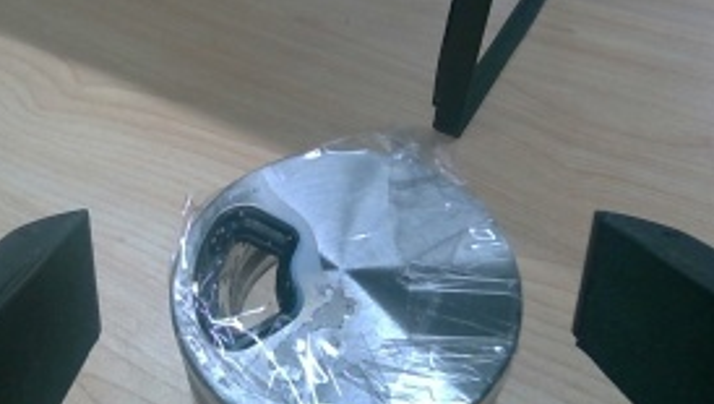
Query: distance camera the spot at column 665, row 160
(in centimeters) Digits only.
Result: 32.1
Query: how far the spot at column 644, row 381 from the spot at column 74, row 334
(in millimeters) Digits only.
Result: 88
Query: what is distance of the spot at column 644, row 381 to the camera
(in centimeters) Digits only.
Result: 9.2
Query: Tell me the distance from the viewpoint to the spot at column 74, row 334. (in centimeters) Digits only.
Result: 8.3
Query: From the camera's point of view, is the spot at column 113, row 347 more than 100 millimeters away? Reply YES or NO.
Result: YES.
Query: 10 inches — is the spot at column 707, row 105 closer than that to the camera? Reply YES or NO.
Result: NO.
